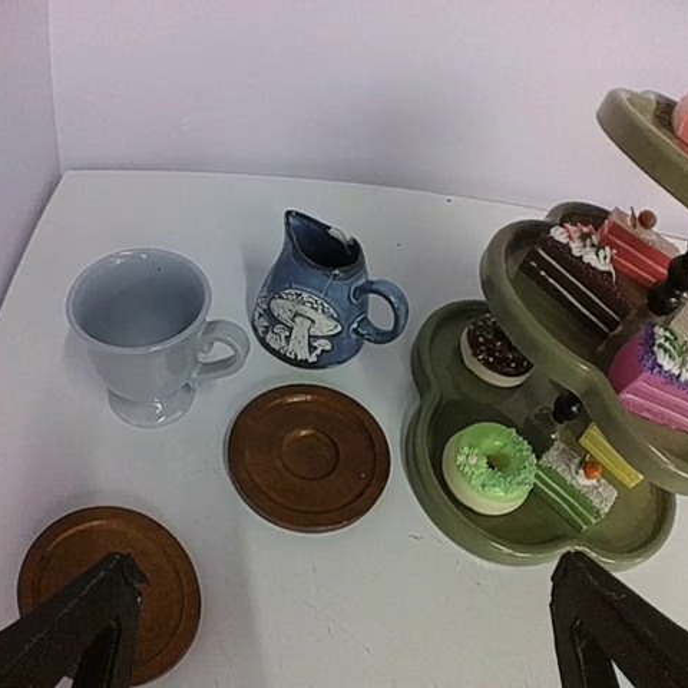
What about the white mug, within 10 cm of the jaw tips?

nope

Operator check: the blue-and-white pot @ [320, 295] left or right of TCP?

For the blue-and-white pot, it's left.

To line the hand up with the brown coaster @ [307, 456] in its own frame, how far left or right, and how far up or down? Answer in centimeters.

You'd move 3 cm to the left and 12 cm down.

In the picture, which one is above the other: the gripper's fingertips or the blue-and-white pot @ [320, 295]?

The blue-and-white pot @ [320, 295] appears above the gripper's fingertips in the picture.

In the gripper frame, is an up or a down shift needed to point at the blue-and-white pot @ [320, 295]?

It's down.

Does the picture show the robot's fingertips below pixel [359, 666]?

Nope.

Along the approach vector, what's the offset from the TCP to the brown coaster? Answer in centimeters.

Estimated 19 cm.

